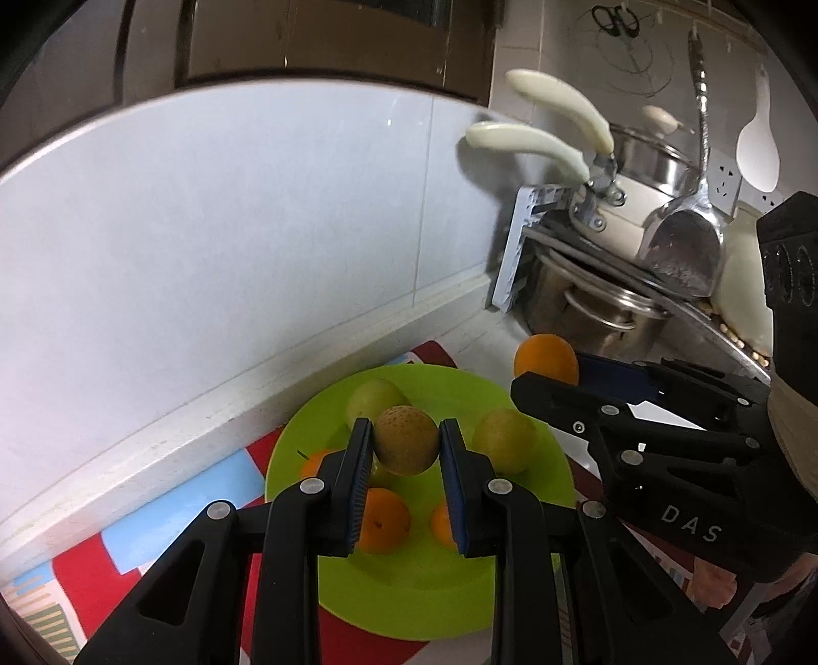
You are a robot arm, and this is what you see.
Suppose the photo fades out column by column, beginning on the left. Is the steel pot at (x=606, y=319) gone before the middle of the picture?
Options: no | yes
no
When adding a border on one side to centre the steel pot at (x=606, y=319), which side gets the border, right or left?
Options: right | left
right
